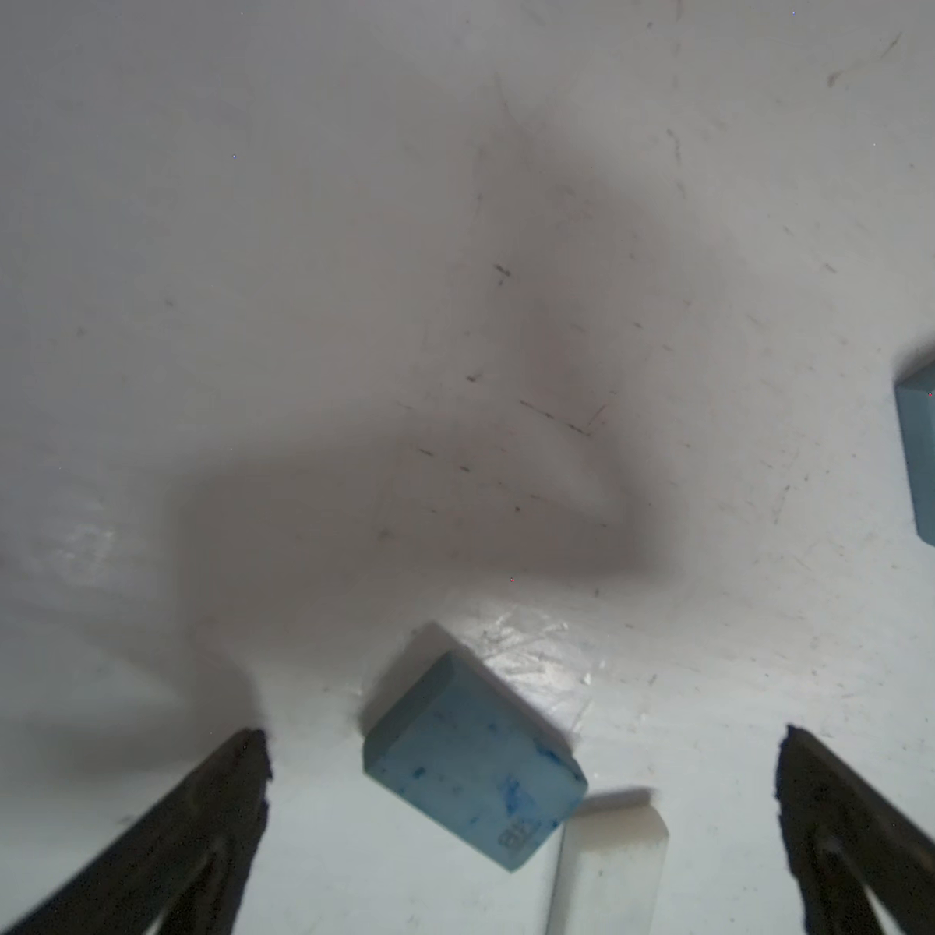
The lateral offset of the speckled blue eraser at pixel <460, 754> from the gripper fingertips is 0.011 meters left.
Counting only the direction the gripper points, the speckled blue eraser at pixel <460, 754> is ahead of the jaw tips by 0.007 meters.
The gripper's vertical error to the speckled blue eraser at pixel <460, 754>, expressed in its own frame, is 0.010 meters down.
